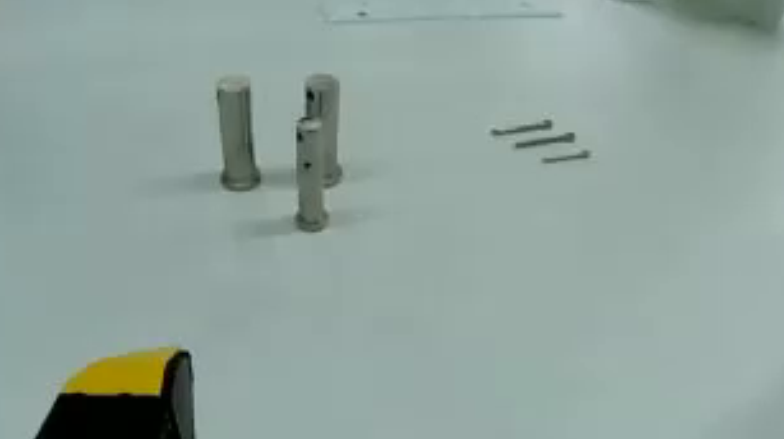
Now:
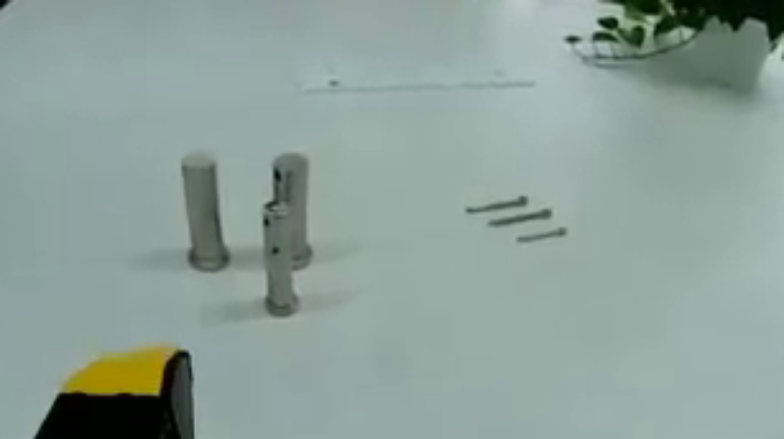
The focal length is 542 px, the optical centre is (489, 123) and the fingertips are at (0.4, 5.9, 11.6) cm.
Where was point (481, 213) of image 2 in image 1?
[507, 135]
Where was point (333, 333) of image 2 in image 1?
[360, 250]
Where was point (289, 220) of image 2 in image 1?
[321, 136]
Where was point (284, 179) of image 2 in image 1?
[317, 98]
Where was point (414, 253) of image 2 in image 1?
[440, 173]
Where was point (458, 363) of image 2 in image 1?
[479, 280]
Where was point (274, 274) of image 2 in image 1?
[306, 190]
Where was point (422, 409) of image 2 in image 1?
[442, 325]
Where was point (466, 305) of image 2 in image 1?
[489, 223]
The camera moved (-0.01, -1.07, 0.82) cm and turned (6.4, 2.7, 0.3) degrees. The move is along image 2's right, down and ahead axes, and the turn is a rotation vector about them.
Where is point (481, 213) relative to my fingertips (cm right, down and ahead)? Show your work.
Same point in image 1: (507, 135)
Lens distortion: small
Without the rotation = (507, 135) rotated by (-6.4, -2.7, -0.3) degrees = (482, 196)
Disparity in y = 196 - 213 = -17 px
Pixels from centre = 196 - 123 = 73 px
Depth = (focal length * move down - pixels from centre * move ahead) / disparity = (542 * (-1.07) - 73 * 0.82) / (-17) = (-579.94 - 59.86) / (-17) = -639.8 / (-17) = 37.6 cm
Right of the camera = (x - centre x) * depth / focal length = (481 - 489) * 37.6 / 542 = -0.6 cm
Down from the camera = (y - centre y) * depth / focal length = (213 - 123) * 37.6 / 542 = 6.2 cm
From the fingertips = (right, down, depth) - fingertips = (-0.6, 6.2, 37.6) - (0.4, 5.9, 11.6) = (-1.0, 0.3, 26.0) cm
Would the fingertips close on that exact spot? no
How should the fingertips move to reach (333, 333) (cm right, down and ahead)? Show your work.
Same point in image 1: (360, 250)
Lens distortion: too large to triangulate
Depth ≈ 24.9 cm
Right of the camera ≈ -7.8 cm
Down from the camera ≈ 10.5 cm
From the fingertips = (right, down, depth) - fingertips = (-7.8, 10.5, 24.9) - (0.4, 5.9, 11.6) = (-8.2, 4.6, 13.3) cm
Would the fingertips close on that exact spot? no
